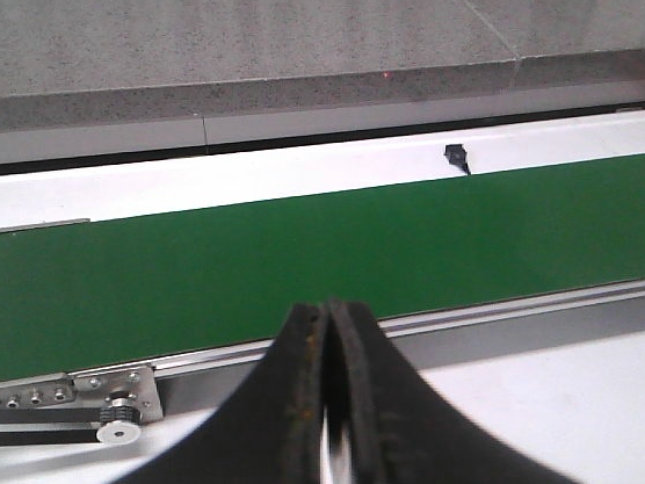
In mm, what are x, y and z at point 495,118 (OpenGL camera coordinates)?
(223, 158, -724)

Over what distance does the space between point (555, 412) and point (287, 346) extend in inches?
15.82

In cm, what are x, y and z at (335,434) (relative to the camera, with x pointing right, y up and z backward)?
(0.2, -3.4, -10.4)

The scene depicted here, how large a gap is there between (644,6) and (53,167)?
2.616 ft

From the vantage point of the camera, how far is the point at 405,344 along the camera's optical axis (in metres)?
0.48

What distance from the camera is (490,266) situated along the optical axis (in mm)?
449

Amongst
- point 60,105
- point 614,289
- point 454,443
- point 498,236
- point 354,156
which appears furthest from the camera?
point 354,156

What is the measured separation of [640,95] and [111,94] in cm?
65.9

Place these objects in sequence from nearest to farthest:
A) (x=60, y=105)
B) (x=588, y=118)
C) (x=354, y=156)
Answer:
1. (x=60, y=105)
2. (x=354, y=156)
3. (x=588, y=118)

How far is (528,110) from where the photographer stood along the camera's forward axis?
725 millimetres

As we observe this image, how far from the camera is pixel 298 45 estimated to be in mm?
670

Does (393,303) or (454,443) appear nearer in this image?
(454,443)

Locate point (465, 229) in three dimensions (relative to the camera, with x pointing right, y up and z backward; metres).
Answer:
(0.121, 0.011, -0.479)

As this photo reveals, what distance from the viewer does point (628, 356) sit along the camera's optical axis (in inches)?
18.59

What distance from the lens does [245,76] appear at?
0.61m

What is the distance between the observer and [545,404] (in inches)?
17.38

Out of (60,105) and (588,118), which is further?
(588,118)

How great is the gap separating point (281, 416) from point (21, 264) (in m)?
0.44

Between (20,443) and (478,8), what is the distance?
2.340 ft

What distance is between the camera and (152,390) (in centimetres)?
40.3

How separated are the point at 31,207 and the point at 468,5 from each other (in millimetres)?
605

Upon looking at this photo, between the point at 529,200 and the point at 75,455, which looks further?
the point at 529,200

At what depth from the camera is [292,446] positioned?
6.6 centimetres
